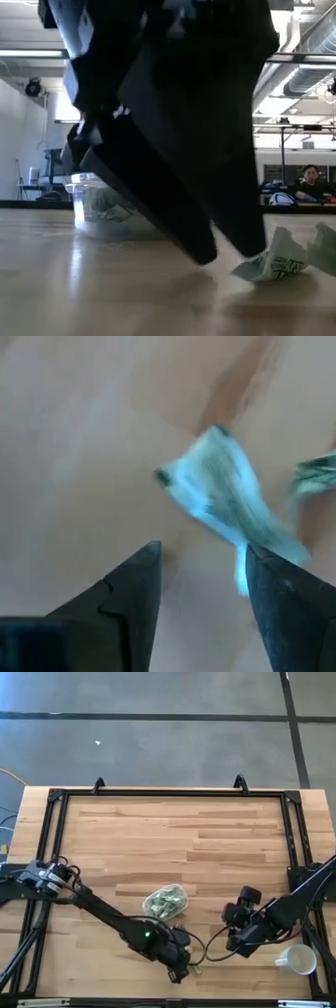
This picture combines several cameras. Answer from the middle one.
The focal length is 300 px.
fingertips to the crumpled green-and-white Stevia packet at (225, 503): 0.02 meters.
